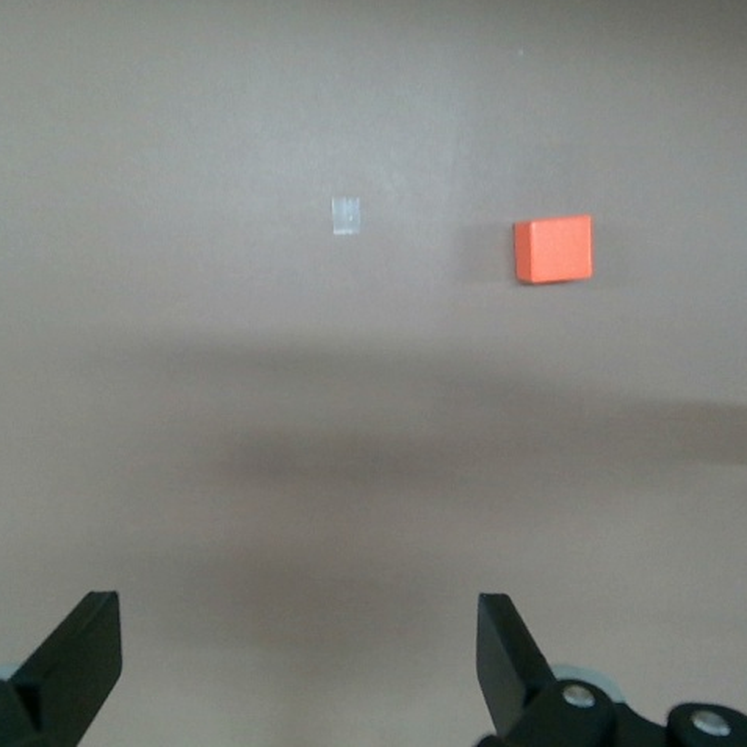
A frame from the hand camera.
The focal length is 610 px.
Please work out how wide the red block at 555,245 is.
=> Around 62 millimeters.
